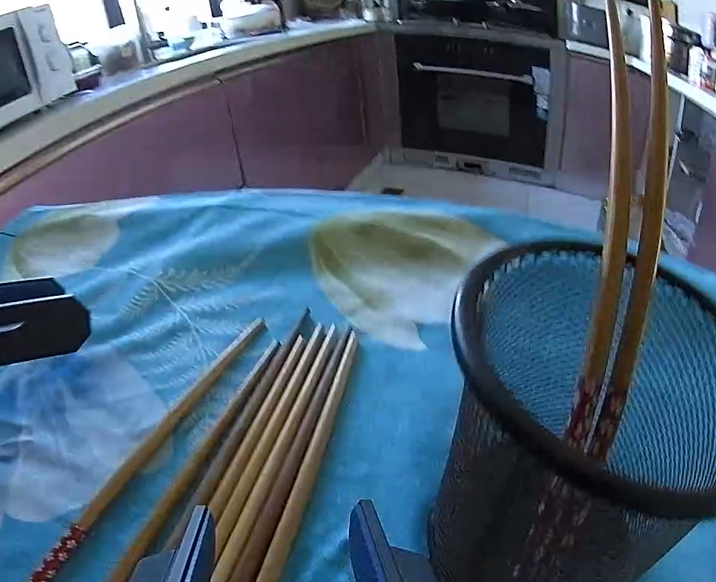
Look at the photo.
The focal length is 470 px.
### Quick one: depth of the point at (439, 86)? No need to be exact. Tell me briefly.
Roughly 2.2 m.

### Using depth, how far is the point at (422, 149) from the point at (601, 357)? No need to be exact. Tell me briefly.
Estimated: 2.4 m.

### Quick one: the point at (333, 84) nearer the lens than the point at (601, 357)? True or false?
false

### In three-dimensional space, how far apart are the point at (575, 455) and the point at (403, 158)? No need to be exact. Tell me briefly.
Roughly 2.5 m in a straight line.

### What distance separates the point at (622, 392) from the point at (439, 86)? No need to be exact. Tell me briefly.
Around 2.3 m, point to point.

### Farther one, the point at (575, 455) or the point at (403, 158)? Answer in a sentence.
It's the point at (403, 158).

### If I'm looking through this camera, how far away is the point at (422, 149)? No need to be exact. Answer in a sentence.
It's 2.4 m away.

